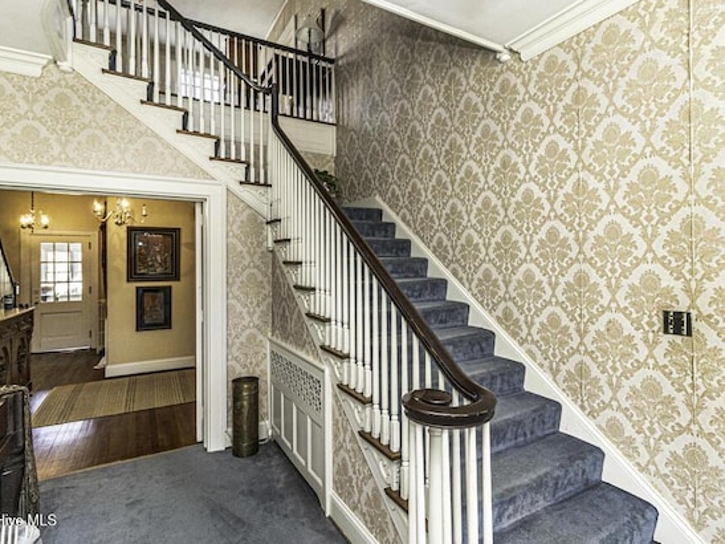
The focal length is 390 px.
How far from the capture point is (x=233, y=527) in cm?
232

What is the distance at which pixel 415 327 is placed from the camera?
5.05 ft

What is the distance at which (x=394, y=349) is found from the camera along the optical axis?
1.74 metres

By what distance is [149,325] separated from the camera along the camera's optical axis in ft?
19.3

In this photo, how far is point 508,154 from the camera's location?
259 cm

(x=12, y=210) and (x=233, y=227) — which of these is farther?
(x=12, y=210)

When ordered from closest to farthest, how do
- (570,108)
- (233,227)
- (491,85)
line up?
(570,108)
(491,85)
(233,227)

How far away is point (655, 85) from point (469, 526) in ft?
6.90

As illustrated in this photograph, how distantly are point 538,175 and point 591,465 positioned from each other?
1655 millimetres

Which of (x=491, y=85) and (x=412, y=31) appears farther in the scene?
(x=412, y=31)

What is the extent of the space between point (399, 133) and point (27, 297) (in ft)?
24.6

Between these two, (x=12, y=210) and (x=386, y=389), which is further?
(x=12, y=210)

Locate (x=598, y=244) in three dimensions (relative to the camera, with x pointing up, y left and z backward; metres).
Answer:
(0.15, -1.28, -2.10)

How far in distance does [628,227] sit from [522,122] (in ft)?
3.15

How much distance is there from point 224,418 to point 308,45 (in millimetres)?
4489

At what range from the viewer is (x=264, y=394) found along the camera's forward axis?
3547mm

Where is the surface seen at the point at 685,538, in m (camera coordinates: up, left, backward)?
(-1.20, -1.46, -1.74)

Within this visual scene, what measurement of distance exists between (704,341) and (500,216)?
130 centimetres

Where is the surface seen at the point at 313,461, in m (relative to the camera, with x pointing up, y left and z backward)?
(-1.28, 0.33, -2.65)

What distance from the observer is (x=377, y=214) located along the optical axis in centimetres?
389

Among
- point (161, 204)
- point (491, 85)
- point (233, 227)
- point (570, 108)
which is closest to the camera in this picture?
point (570, 108)

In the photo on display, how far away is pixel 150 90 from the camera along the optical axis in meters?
3.07

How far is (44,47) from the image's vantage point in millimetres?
2514
